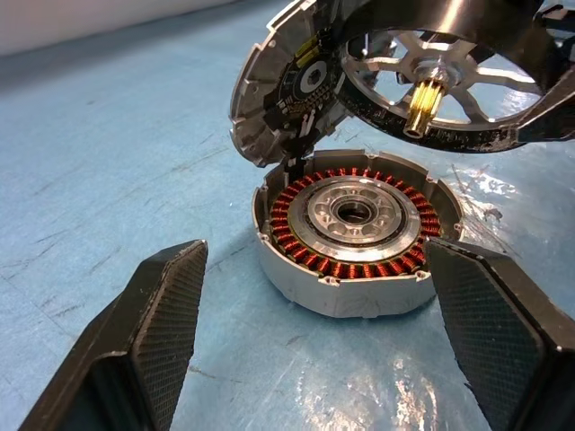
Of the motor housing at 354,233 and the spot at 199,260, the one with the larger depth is the motor housing at 354,233.
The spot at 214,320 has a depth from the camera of 139 mm.
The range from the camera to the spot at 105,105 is 280 mm.
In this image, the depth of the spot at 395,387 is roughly 120 mm.
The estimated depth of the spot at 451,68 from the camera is 106 mm.
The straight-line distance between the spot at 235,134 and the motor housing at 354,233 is 57 mm.
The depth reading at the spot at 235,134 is 123 mm.
